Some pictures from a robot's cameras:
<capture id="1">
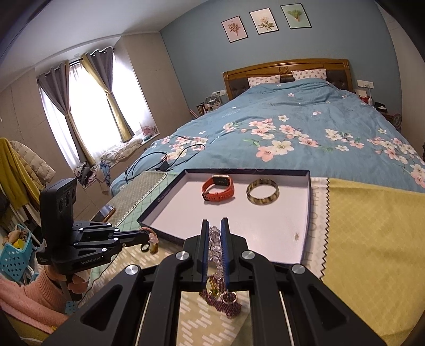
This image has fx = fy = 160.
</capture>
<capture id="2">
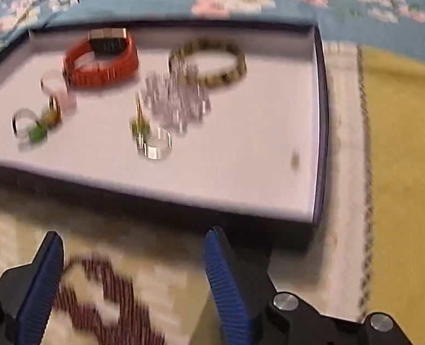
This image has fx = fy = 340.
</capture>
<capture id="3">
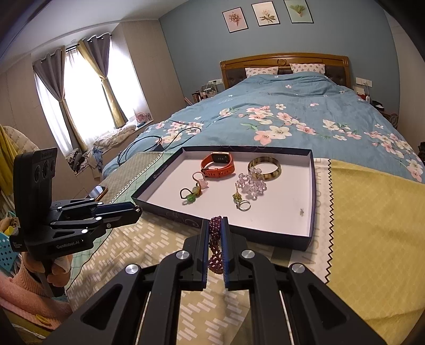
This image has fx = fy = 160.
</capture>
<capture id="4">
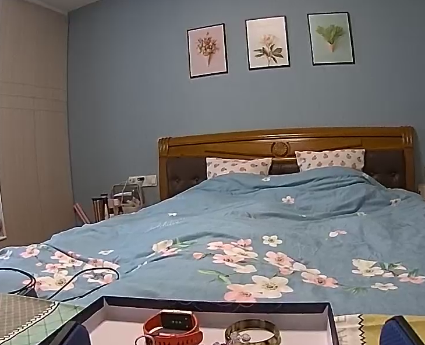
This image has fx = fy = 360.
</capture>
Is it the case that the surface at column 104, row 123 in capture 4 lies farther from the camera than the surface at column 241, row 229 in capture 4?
yep

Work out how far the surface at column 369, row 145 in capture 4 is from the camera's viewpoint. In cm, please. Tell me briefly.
The camera is 219.2 cm from the surface at column 369, row 145 in capture 4.

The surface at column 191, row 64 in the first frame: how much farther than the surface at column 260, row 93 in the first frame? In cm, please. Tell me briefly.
The surface at column 191, row 64 in the first frame is 62.3 cm farther back.

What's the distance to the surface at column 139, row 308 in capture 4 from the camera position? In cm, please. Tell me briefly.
Roughly 43.7 cm.

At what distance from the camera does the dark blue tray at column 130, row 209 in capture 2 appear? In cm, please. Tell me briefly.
That's 16.6 cm.

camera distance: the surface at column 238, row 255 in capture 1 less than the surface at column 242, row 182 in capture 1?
yep

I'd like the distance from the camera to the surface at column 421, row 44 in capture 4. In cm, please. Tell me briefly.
211.3 cm.

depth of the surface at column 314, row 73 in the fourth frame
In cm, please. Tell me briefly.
Maybe 237.9 cm.

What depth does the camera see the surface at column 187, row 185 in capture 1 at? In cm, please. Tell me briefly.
That's 41.0 cm.

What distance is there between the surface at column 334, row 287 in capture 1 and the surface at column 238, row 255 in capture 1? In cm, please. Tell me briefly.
Estimated: 16.1 cm.

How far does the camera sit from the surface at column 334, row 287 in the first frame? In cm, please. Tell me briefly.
It's 12.4 cm away.

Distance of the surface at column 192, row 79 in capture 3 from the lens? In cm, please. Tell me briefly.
The depth is 242.0 cm.

